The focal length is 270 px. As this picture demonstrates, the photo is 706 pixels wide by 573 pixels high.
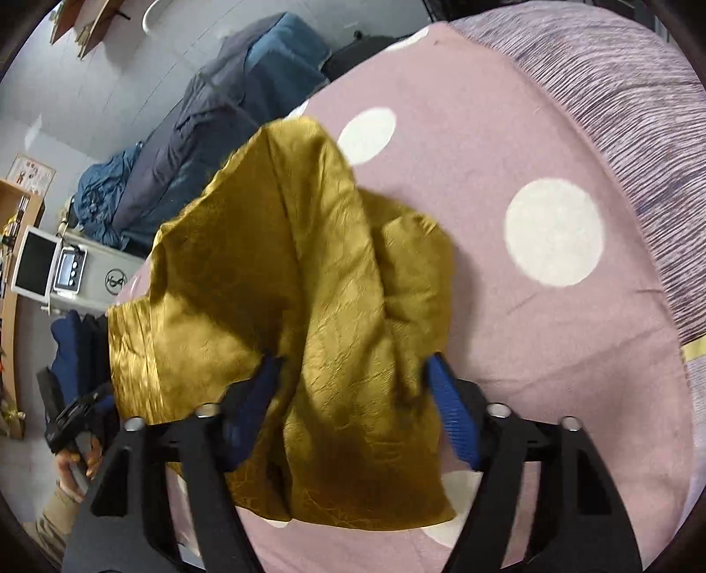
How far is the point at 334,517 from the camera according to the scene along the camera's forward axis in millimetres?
103

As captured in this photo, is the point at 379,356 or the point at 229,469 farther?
the point at 379,356

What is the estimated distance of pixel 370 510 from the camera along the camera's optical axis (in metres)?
0.10

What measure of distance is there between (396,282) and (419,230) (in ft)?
0.10

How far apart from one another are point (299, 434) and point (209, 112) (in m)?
0.81

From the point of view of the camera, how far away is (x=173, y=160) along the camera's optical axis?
0.73m

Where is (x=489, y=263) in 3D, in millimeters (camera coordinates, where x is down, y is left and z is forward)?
(-14, -82, 146)

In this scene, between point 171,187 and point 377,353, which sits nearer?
point 377,353

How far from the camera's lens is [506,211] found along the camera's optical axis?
145 millimetres

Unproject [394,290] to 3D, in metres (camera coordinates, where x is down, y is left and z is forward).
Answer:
(0.001, -0.021, 0.130)

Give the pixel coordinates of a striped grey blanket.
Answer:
(618,110)

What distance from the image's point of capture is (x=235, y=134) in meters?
0.70

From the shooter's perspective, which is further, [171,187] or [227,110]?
[171,187]

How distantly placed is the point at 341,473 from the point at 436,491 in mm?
49

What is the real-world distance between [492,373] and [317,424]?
98mm

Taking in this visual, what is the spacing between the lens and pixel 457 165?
0.544 ft

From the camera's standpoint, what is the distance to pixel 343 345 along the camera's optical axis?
0.12 meters

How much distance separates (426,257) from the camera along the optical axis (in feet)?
0.43
